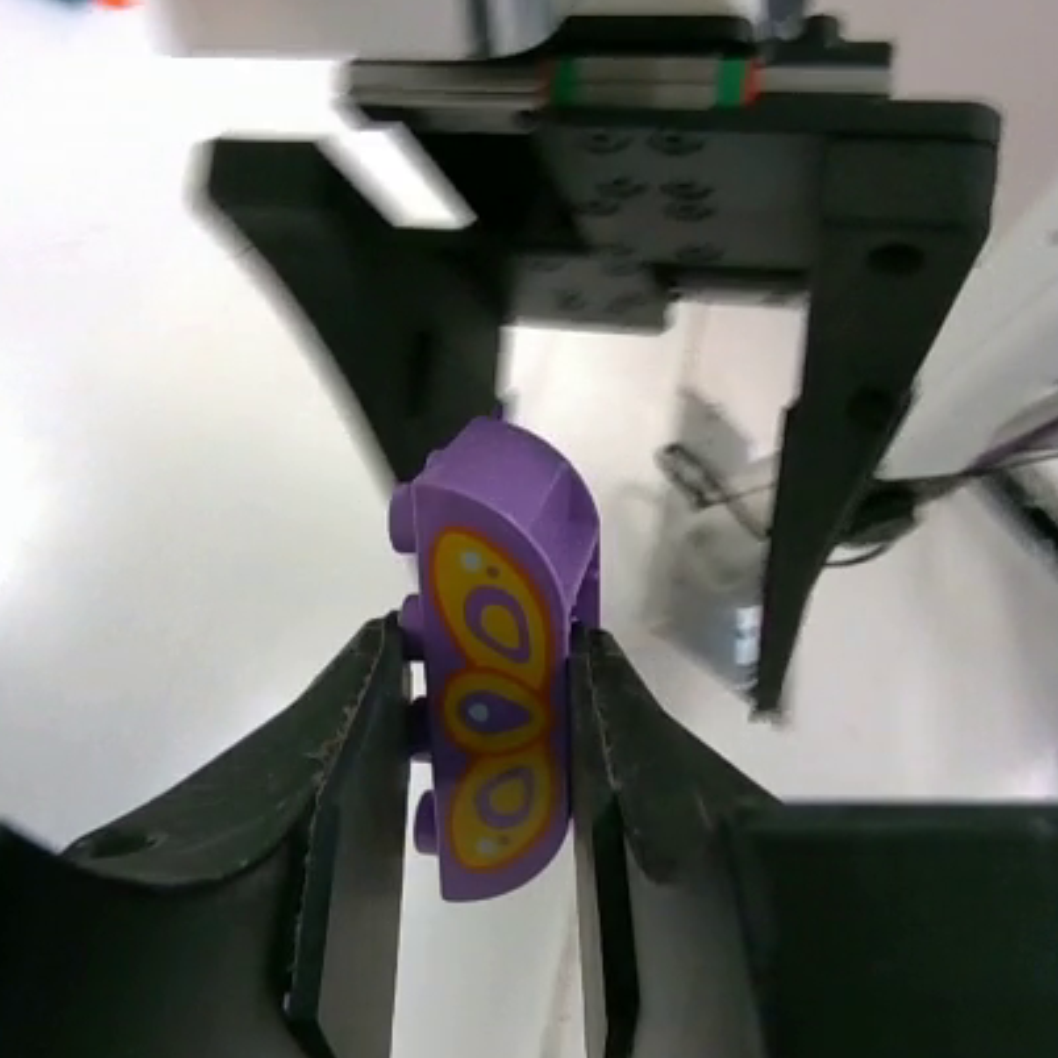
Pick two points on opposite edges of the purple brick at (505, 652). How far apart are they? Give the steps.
Physical size ~ 6.3 cm
Endpoints: (485, 420), (525, 882)
Size in the image = sqrt((525 - 485)**2 + (882 - 420)**2) = 464 px
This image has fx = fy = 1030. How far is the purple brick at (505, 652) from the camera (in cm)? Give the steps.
Distance from the camera = focal length * physical size / size in the image = 1030 * 6.3 / 464 = 14.0 cm
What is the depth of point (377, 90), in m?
0.154
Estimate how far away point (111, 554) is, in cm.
39.5
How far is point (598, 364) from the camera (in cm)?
66.5
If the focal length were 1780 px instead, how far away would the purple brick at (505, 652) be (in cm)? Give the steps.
Distance from the camera = focal length * physical size / size in the image = 1780 * 6.3 / 464 = 24.2 cm
